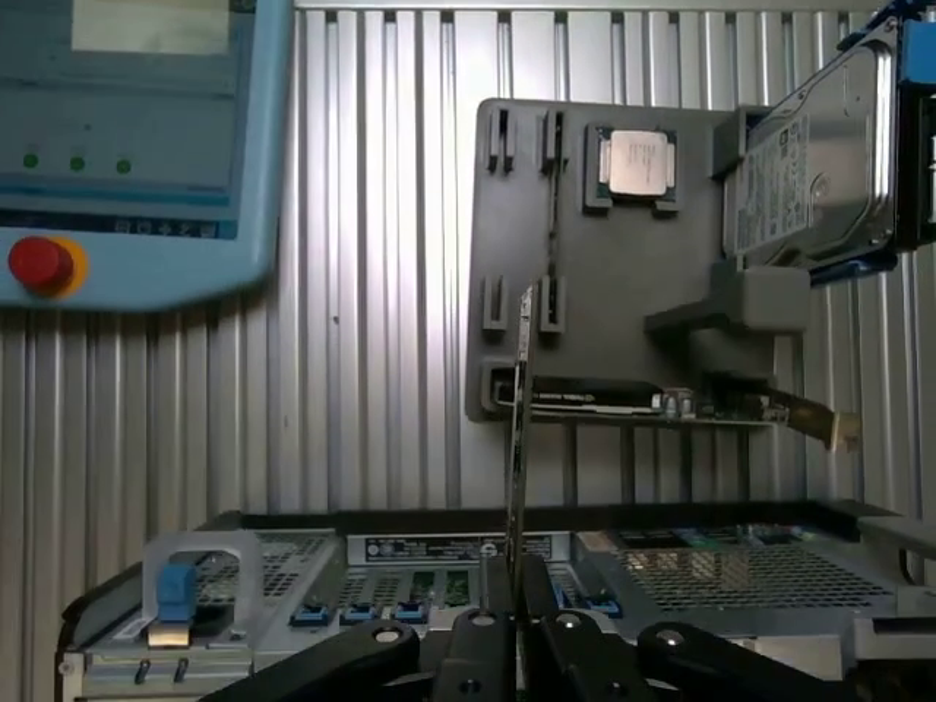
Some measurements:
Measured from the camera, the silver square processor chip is 37.4 centimetres away.
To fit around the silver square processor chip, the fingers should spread 4.7 centimetres.
